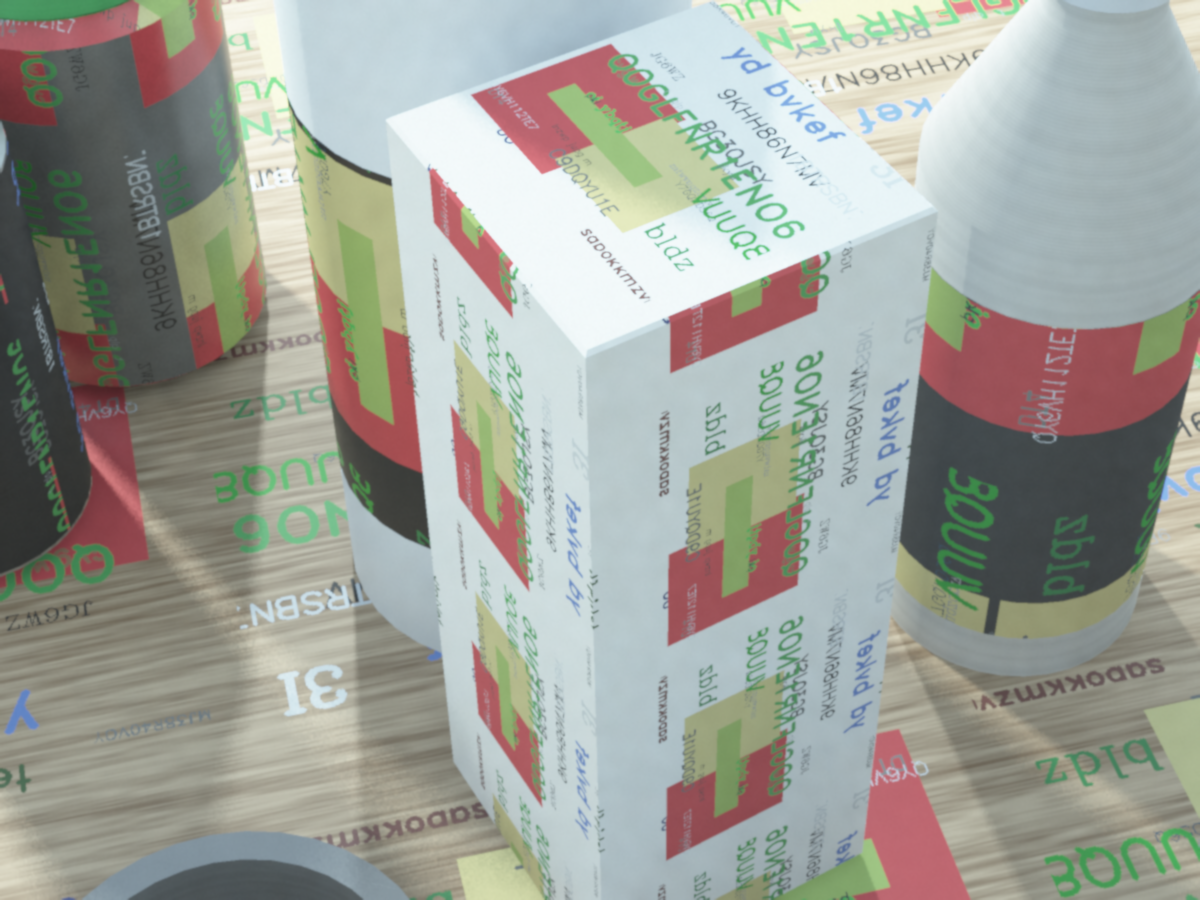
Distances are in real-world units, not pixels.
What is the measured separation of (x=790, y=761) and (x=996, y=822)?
7.7 centimetres

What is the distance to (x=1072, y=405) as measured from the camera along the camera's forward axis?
0.502 m

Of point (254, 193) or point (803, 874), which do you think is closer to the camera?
point (803, 874)

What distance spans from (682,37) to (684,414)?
0.260 feet

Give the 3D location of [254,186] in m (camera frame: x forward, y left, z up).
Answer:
(0.708, 0.107, 0.082)

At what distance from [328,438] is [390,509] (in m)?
0.089

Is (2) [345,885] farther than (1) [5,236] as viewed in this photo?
No

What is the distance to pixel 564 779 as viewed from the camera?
1.558 ft

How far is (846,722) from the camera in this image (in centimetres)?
49.1

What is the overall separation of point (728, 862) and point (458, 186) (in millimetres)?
181

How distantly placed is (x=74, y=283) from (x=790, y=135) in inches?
10.60

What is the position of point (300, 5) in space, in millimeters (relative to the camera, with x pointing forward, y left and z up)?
(452, 59, 88)

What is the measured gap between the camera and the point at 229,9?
2.534 feet

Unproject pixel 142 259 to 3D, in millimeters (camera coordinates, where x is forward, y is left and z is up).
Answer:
(609, 122, 51)

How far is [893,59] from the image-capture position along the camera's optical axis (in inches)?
29.42

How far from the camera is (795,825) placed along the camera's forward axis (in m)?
0.509

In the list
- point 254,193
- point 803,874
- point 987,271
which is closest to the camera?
point 987,271

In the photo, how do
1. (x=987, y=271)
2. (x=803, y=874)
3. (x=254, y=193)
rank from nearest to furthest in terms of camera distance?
(x=987, y=271) → (x=803, y=874) → (x=254, y=193)

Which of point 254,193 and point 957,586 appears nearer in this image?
point 957,586

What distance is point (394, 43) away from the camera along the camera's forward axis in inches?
17.38

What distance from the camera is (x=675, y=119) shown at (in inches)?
16.17

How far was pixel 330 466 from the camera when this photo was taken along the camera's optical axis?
62.5 centimetres

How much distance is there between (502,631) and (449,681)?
0.194 feet
